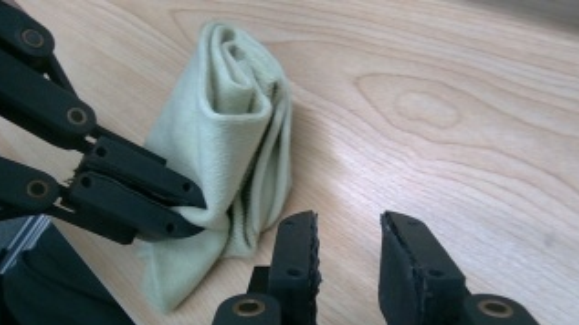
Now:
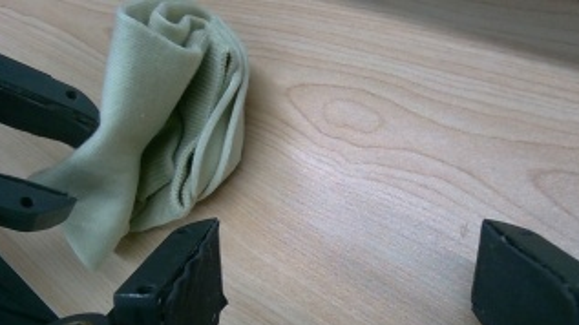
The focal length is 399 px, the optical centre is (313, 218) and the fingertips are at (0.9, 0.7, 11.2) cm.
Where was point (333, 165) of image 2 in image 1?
[404, 160]
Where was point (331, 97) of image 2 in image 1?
[404, 89]
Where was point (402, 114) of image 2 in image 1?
[483, 110]
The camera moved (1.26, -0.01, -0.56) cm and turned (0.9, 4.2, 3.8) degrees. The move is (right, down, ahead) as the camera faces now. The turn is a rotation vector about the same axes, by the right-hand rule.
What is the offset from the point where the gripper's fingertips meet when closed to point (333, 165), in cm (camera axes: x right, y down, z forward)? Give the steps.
Match in image 1: (404, 160)
Lens distortion: small
Without the rotation = (404, 160) rotated by (-0.9, -4.2, -3.8) degrees = (370, 162)
Parallax in x = 370 − 333 = 37 px
Pixels from centre = 370 − 313 = 57 px
Depth = (focal length × move right − pixels from centre × move ahead) ÷ parallax = (399 × 1.26 − 57 × (-0.56)) ÷ 37 = (502.74 − (-31.92)) ÷ 37 = 534.66 ÷ 37 = 14.5 cm
Right of the camera = (x − centre x) × depth ÷ focal length = (333 − 313) × 14.5 ÷ 399 = 0.7 cm
Down from the camera = (y − centre y) × depth ÷ focal length = (165 − 218) × 14.5 ÷ 399 = -1.9 cm
From the fingertips = (right, down, depth) − fingertips = (0.7, -1.9, 14.5) − (0.9, 0.7, 11.2) = (-0.2, -2.6, 3.3) cm
Between the fingers? no
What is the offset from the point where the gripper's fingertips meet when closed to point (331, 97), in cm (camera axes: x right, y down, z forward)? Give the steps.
Match in image 1: (404, 89)
Lens distortion: small
Without the rotation = (404, 89) rotated by (-0.9, -4.2, -3.8) degrees = (365, 93)
Parallax in x = 365 − 331 = 34 px
Pixels from centre = 365 − 313 = 52 px
Depth = (focal length × move right − pixels from centre × move ahead) ÷ parallax = (399 × 1.26 − 52 × (-0.56)) ÷ 34 = (502.74 − (-29.12)) ÷ 34 = 531.86 ÷ 34 = 15.6 cm
Right of the camera = (x − centre x) × depth ÷ focal length = (331 − 313) × 15.6 ÷ 399 = 0.7 cm
Down from the camera = (y − centre y) × depth ÷ focal length = (97 − 218) × 15.6 ÷ 399 = -4.7 cm
From the fingertips = (right, down, depth) − fingertips = (0.7, -4.7, 15.6) − (0.9, 0.7, 11.2) = (-0.2, -5.4, 4.4) cm
Between the fingers? no
